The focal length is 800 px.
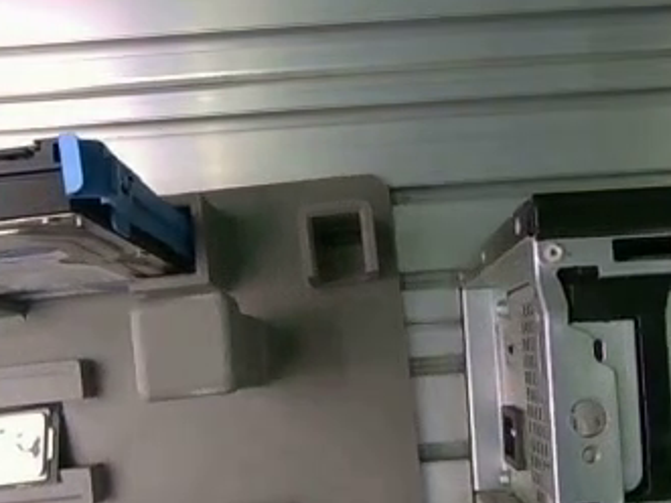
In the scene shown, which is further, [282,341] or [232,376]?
[282,341]

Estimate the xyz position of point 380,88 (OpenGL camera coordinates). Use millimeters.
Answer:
(21, 76, -385)

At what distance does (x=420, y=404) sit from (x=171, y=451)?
115 mm

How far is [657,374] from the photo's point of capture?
0.641 feet

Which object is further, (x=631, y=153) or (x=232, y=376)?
(x=631, y=153)

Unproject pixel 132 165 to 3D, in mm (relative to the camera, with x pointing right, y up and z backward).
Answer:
(-94, 40, -386)

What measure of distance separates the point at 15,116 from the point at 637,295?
1.008 feet

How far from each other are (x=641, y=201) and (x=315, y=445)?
20.5 cm

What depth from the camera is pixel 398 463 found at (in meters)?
0.356

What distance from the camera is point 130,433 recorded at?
36.2cm

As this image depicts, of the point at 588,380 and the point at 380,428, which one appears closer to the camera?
the point at 588,380

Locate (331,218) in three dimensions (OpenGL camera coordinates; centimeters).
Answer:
(-0.1, 1.3, -33.7)

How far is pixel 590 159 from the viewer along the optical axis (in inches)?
14.81

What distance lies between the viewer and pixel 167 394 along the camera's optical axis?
0.226 meters

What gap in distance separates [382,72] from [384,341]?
5.02 inches

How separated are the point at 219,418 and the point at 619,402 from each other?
21.1cm

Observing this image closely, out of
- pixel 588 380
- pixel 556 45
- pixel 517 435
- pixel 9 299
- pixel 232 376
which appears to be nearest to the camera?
pixel 588 380

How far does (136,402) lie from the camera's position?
36.4 centimetres

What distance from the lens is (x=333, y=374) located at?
36.2 cm

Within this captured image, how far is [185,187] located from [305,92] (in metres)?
0.072

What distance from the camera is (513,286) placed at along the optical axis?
1.007ft

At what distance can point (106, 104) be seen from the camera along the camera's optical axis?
0.391 metres

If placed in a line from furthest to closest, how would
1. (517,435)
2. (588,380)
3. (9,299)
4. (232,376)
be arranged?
(9,299) > (517,435) > (232,376) > (588,380)
